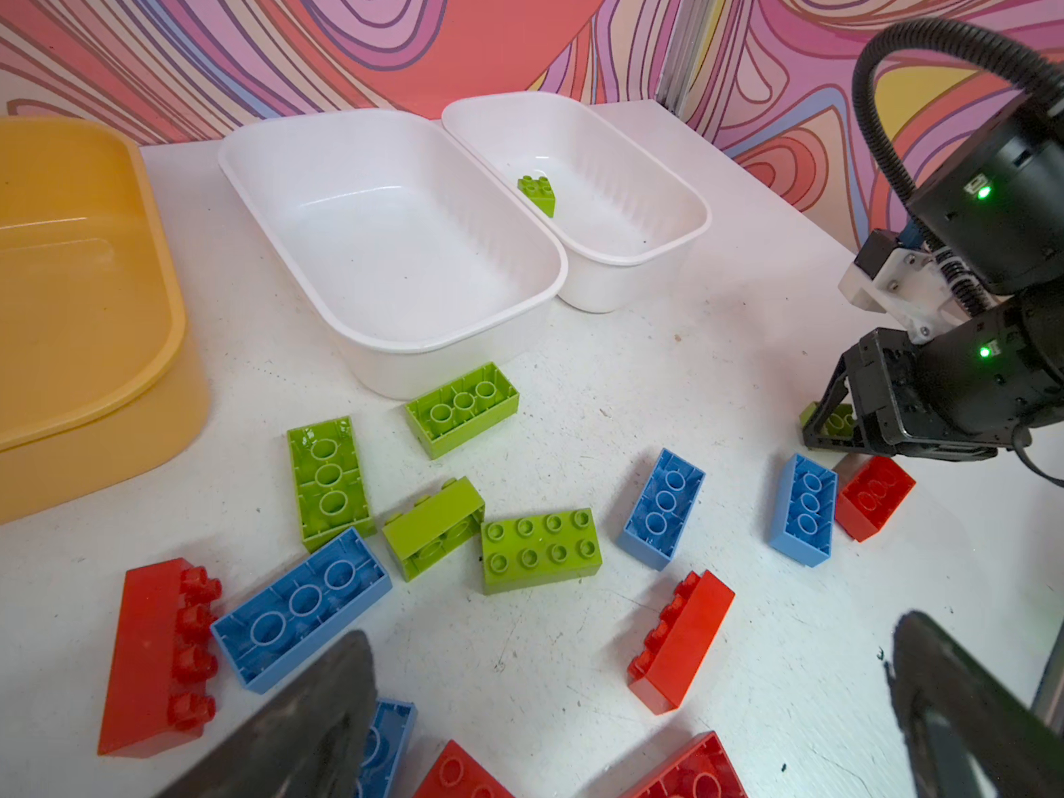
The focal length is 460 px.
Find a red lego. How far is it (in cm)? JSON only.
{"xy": [159, 707], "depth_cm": 17.1}
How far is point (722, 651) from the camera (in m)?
0.257
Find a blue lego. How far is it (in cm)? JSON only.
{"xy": [805, 495], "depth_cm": 30.5}
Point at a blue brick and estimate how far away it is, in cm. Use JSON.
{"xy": [271, 634], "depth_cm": 20.7}
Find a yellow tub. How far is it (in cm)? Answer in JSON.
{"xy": [72, 377], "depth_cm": 26.4}
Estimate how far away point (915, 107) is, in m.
0.519
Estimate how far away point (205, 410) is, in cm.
26.1
